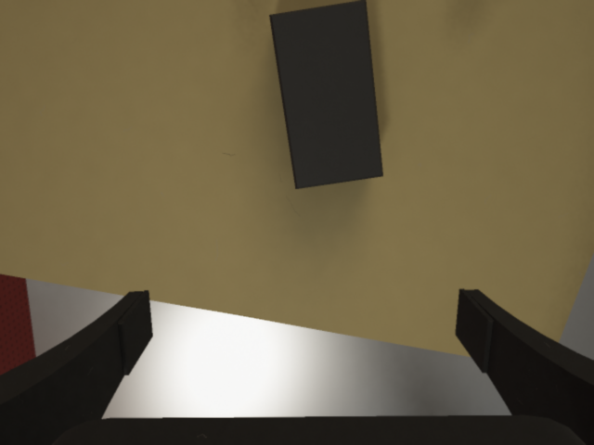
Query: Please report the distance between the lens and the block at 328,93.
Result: ~23.9 cm
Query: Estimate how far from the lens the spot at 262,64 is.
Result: ~27.3 cm
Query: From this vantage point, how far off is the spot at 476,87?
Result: ~27.8 cm
